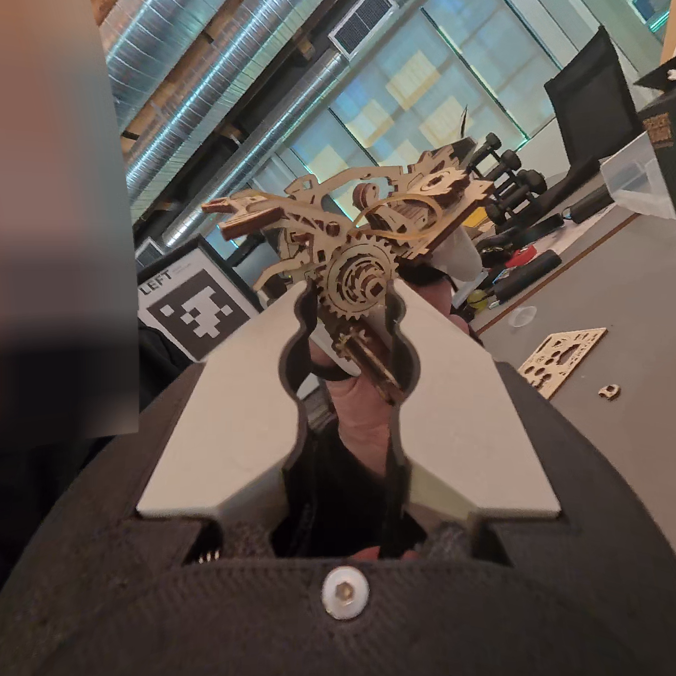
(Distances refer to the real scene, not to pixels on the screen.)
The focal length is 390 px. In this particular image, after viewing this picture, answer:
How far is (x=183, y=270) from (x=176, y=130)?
119.84 inches

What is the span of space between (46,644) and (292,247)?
12.0cm

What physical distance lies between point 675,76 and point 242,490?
390 mm

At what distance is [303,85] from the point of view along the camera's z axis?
13.734 ft

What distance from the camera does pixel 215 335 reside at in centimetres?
86.1

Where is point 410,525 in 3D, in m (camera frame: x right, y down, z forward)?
(0.051, 0.129, 0.279)

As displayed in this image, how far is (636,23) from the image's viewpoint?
149.24 inches

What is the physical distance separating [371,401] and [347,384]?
0.019m

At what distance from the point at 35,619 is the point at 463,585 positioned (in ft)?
0.179

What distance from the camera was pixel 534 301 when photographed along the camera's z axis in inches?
26.00

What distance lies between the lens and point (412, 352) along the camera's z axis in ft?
0.321

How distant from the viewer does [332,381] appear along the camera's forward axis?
253mm

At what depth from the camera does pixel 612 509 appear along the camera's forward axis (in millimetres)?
63

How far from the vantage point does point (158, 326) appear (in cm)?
81.7

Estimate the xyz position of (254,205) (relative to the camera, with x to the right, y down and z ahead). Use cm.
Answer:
(-2.9, -4.7, 13.7)

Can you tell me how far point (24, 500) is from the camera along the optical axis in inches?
11.32

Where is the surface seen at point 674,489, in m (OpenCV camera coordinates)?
(0.211, 0.094, 0.244)

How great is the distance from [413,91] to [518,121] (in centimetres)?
133.7
